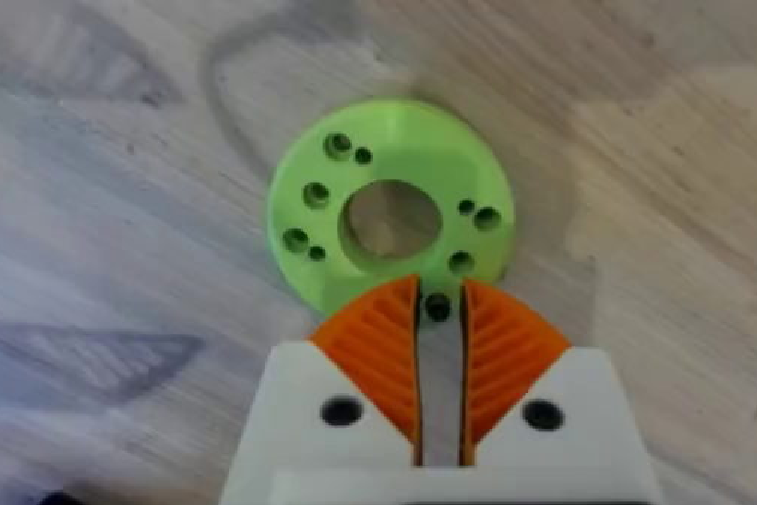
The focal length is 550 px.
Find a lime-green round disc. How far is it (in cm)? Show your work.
Position in the image: (392, 139)
Opposite edges: (268, 209), (512, 203)
Span in the image = sqrt((512 - 268)**2 + (209 - 203)**2) = 244 px
Physical span ~ 8.8 cm
Distance from the camera = focal length * physical span / span in the image = 550 * 8.8 / 244 = 19.8 cm
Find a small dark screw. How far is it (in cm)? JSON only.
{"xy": [438, 303], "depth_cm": 22.0}
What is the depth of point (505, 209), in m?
0.198
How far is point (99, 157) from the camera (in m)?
0.204
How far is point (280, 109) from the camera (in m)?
0.199
